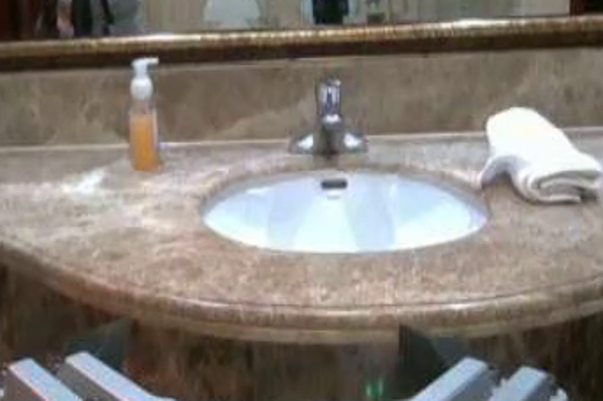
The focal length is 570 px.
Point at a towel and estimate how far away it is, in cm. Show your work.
Position in the image: (538, 157)
Edge pixels: (528, 200), (552, 123)
Span in the image = √((552 − 528)² + (200 − 123)²) = 81 px
Physical span ≈ 12.9 cm
Depth = focal length × physical span ÷ span in the image = 570 × 12.9 ÷ 81 = 90.8 cm
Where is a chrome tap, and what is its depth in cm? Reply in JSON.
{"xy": [326, 116], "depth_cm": 103.2}
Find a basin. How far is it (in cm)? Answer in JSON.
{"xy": [343, 210], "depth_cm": 102.9}
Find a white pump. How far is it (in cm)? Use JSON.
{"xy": [143, 87], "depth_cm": 106.0}
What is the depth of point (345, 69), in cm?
113.3
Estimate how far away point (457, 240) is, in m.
0.763
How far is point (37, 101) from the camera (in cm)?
118.8
